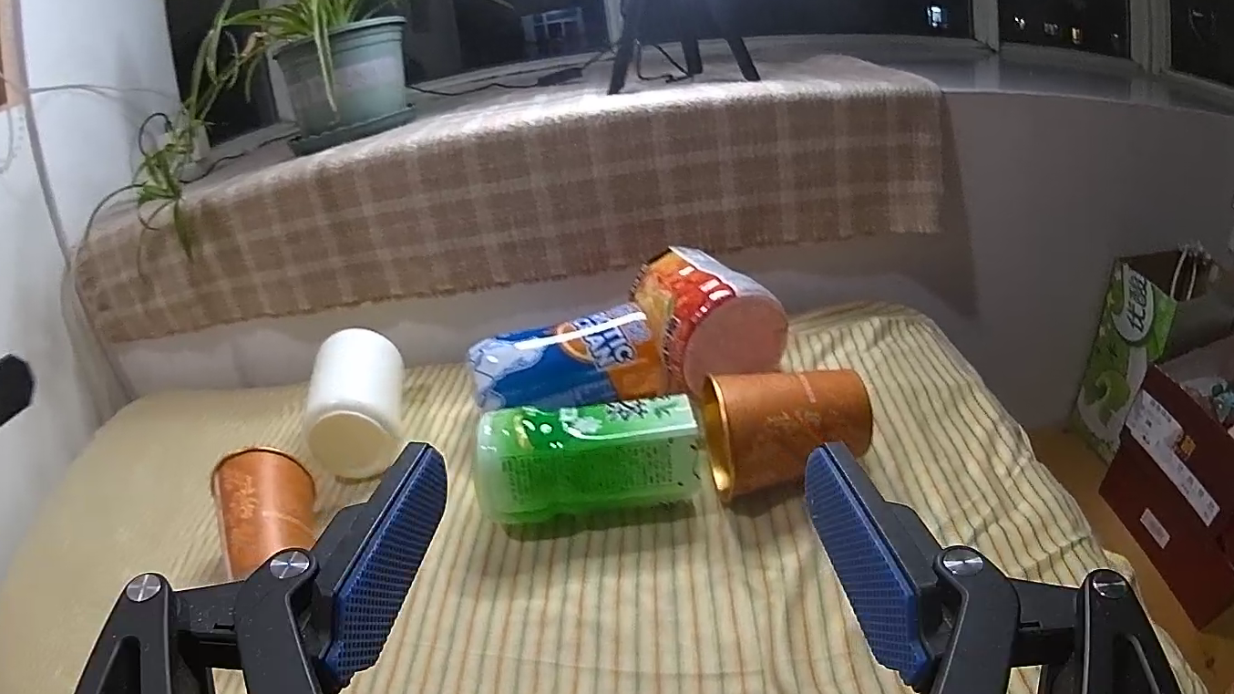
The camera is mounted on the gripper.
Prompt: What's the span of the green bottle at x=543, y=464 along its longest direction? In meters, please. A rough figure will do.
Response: The span of the green bottle at x=543, y=464 along its longest direction is 0.12m.

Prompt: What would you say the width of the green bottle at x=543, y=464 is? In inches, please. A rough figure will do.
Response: The green bottle at x=543, y=464 has a width of 2in.

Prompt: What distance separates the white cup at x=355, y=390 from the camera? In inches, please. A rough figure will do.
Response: The camera sees the white cup at x=355, y=390 at a depth of 13in.

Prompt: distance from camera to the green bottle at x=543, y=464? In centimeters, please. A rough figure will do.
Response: The green bottle at x=543, y=464 has a depth from the camera of 27cm.

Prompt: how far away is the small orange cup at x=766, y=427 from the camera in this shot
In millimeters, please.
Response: The depth of the small orange cup at x=766, y=427 is 266mm.

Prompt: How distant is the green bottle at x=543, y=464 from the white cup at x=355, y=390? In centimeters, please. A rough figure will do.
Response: As the crow flies, the white cup at x=355, y=390 to the green bottle at x=543, y=464 is 15cm.

